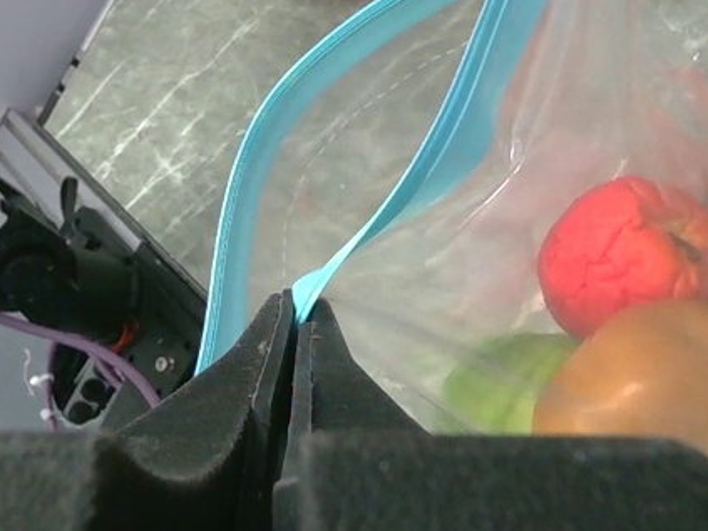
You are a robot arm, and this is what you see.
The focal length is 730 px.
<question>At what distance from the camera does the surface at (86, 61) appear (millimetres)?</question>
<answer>Roughly 673 millimetres.</answer>
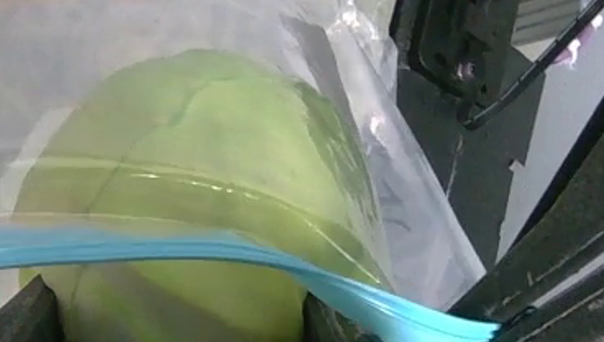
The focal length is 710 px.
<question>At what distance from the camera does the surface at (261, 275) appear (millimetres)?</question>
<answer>Roughly 122 millimetres.</answer>
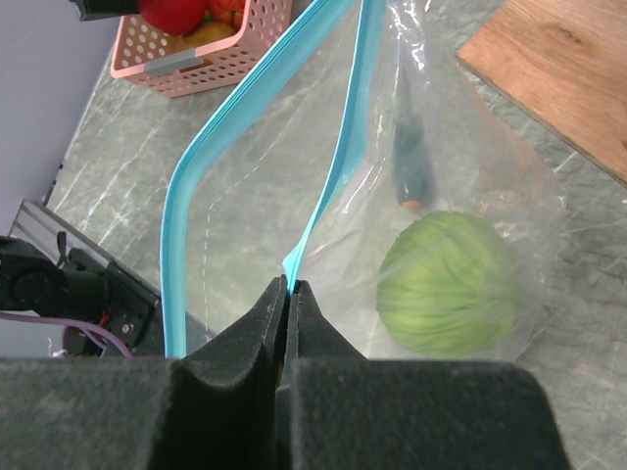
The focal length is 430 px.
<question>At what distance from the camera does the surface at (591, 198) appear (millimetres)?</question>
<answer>Roughly 308 millimetres.</answer>
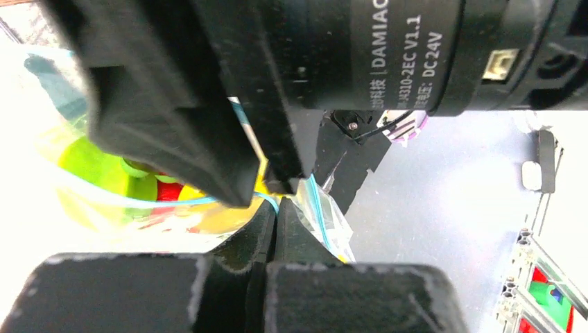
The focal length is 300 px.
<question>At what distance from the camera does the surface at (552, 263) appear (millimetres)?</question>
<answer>Roughly 627 millimetres.</answer>
